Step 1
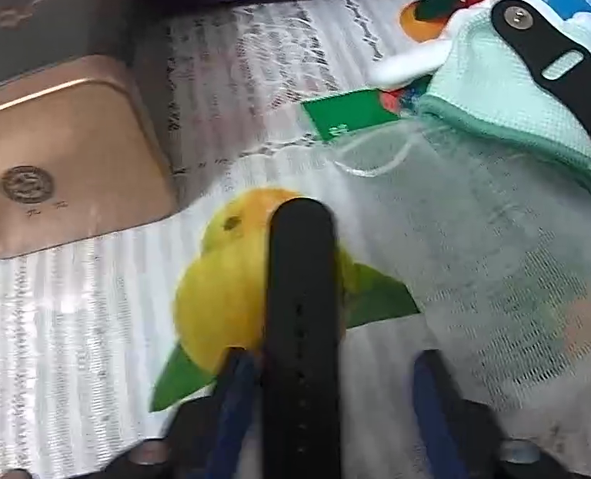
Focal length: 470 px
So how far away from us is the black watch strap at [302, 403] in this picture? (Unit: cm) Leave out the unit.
11.4
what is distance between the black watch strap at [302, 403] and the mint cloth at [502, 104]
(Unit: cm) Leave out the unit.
11.2
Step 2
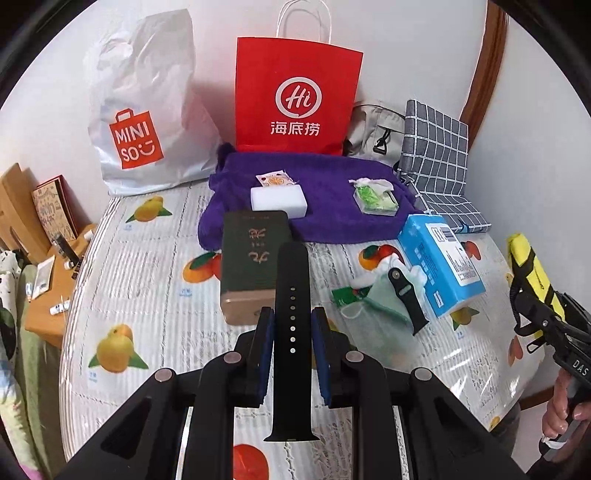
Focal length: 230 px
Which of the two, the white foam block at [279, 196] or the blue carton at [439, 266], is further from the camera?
white foam block
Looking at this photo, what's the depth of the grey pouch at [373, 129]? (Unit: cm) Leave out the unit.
43.3
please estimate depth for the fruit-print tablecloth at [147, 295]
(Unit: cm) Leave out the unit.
24.8
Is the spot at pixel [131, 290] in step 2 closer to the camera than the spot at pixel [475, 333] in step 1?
No.
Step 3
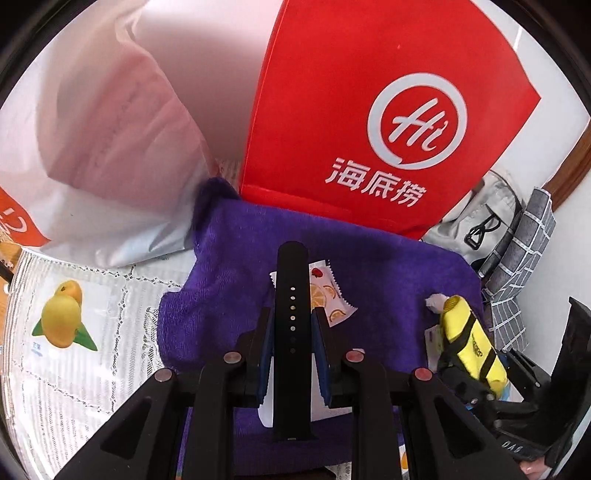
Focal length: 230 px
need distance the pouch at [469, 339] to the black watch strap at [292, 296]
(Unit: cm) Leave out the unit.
15.3
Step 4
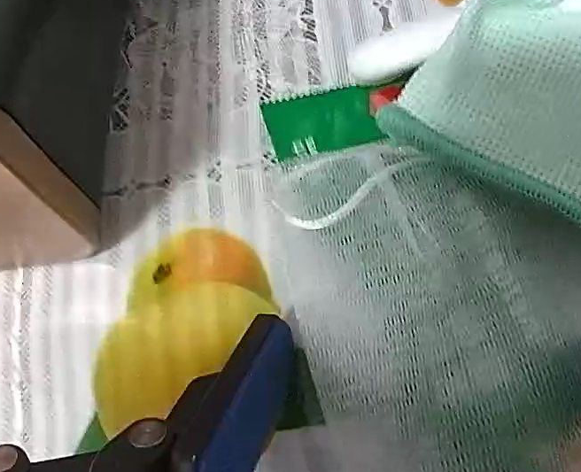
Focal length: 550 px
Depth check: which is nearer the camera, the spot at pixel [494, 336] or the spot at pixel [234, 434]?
spot at pixel [234, 434]
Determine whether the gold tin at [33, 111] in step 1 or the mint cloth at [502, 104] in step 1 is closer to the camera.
gold tin
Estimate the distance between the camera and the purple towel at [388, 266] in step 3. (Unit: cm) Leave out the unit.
24.4
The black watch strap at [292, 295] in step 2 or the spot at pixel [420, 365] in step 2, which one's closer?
black watch strap at [292, 295] in step 2
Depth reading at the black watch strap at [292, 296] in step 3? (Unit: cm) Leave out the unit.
12.7
